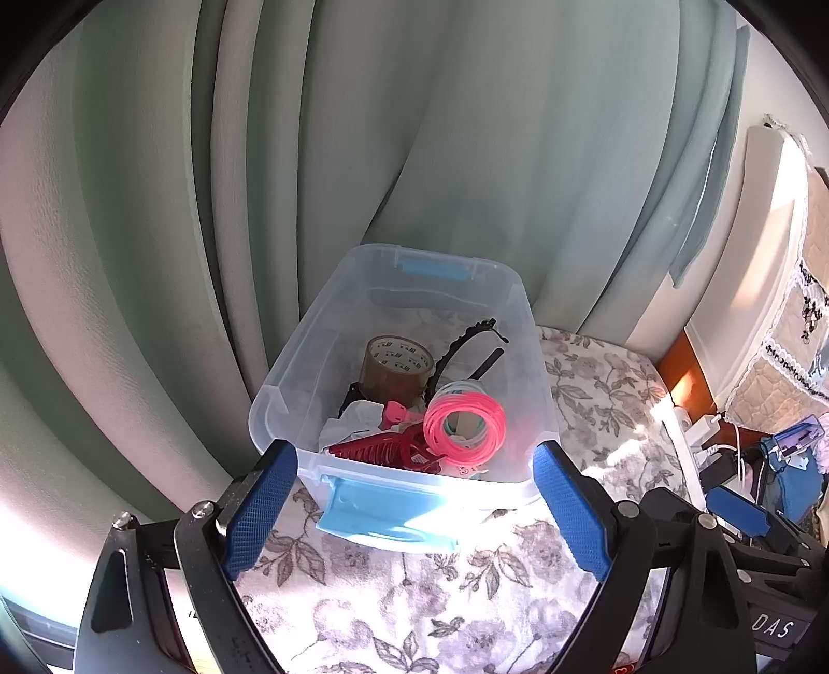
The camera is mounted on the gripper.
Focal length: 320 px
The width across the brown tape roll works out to 80 mm.
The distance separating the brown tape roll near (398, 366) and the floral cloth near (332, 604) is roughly 273 mm.
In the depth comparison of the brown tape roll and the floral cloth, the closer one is the floral cloth.
